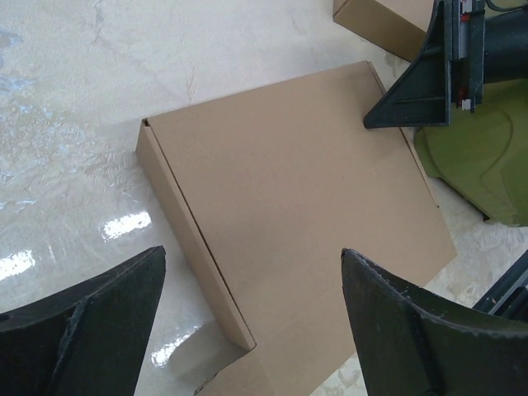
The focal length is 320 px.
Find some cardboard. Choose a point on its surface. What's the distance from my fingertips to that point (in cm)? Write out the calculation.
Where the fingertips would meet: at (251, 253), depth ~ 14.8 cm
Cardboard: at (272, 179), depth ~ 26.7 cm
Forward = object depth - fingertip depth = 26.7 - 14.8 = 11.9 cm
Right of the fingertips ~ 1.1 cm
Down from the fingertips ~ -4.2 cm
Distance = sqrt(forward**2 + right**2 + down**2) = sqrt(11.9**2 + 1.1**2 + (-4.2)**2) = 12.7 cm
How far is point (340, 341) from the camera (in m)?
0.266
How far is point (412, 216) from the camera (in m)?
0.341
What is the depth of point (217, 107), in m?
0.256
